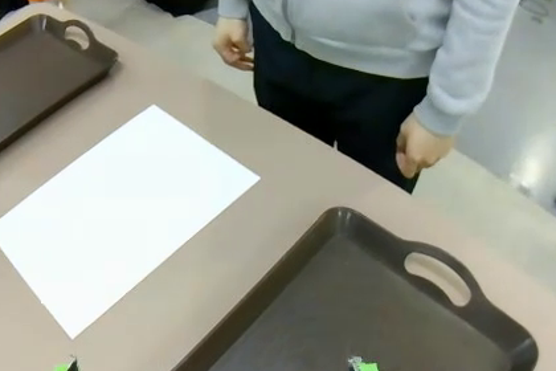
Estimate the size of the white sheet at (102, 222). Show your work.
True size ≈ 29.4 cm
Opposite edges: (29, 284), (203, 139)
Size in pixels = √((203 − 29)² + (284 − 139)²) = 226 px
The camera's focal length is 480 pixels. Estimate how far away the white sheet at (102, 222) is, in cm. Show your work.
Depth = focal length × true size ÷ size in pixels = 480 × 29.4 ÷ 226 = 62.4 cm
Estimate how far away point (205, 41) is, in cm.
219.3
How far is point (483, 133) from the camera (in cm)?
181.0
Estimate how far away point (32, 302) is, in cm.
52.5
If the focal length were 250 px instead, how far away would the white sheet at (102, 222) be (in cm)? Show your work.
Depth = focal length × true size ÷ size in pixels = 250 × 29.4 ÷ 226 = 32.5 cm
